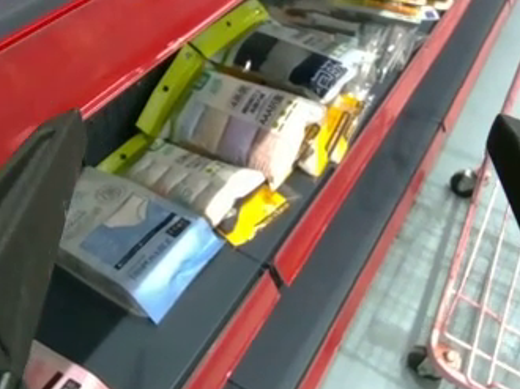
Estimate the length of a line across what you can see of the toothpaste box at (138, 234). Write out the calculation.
True span ≈ 12.6 cm
Endpoints: (108, 296), (158, 196)
Span in pixels = √((158 − 108)² + (296 − 196)²) = 112 px
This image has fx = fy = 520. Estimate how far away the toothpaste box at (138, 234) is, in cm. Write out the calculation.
Depth = focal length × true span / span in pixels = 520 × 12.6 / 112 = 58.5 cm
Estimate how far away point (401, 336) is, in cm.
106.0
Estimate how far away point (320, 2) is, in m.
1.01
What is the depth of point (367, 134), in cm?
76.5
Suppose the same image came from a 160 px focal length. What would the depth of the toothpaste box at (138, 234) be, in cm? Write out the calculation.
Depth = focal length × true span / span in pixels = 160 × 12.6 / 112 = 18.0 cm
